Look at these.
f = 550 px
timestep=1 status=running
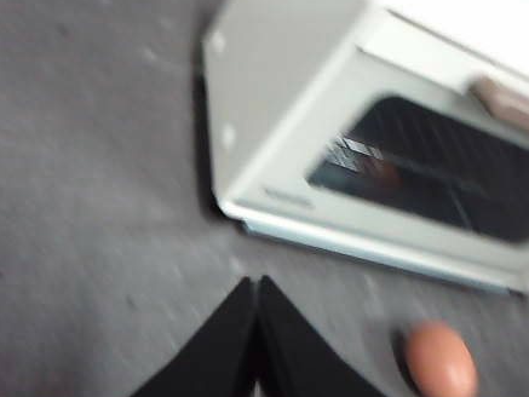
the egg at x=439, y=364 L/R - Right.
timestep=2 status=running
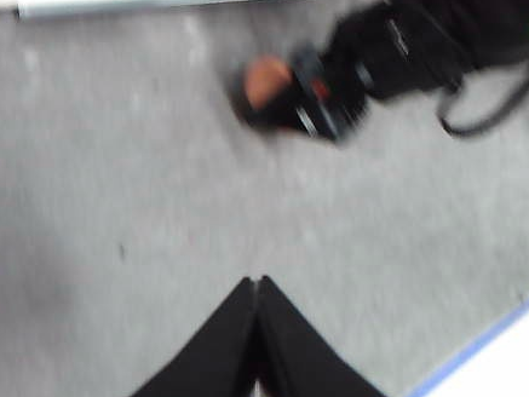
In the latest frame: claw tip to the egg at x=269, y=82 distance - 26.9 cm.
